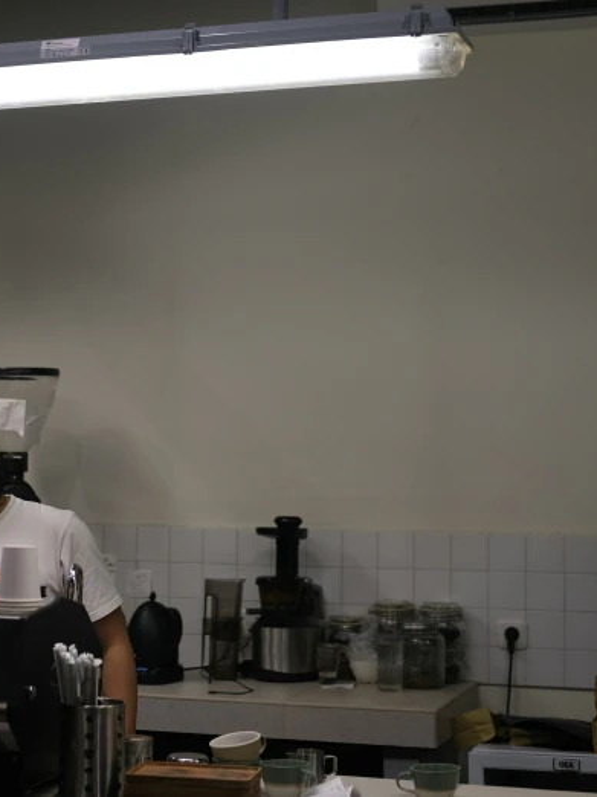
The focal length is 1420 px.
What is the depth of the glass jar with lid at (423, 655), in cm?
465.2
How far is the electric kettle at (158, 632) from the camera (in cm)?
469.5
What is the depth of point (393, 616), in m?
4.805
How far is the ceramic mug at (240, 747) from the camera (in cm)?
276.6
